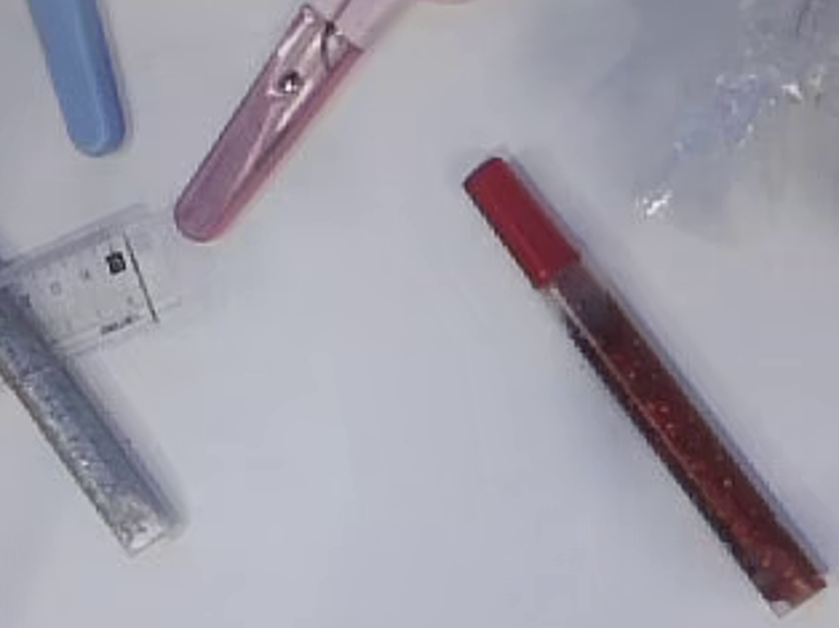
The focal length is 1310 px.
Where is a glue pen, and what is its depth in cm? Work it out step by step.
Location: (639, 383)
Edges: (485, 164), (807, 600)
Apparent size = sqrt((807 - 485)**2 + (600 - 164)**2) = 542 px
Actual size ~ 13.0 cm
Depth = focal length * actual size / apparent size = 1310 * 13.0 / 542 = 31.4 cm
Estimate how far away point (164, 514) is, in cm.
36.9
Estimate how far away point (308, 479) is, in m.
0.355
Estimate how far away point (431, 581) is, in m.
0.348
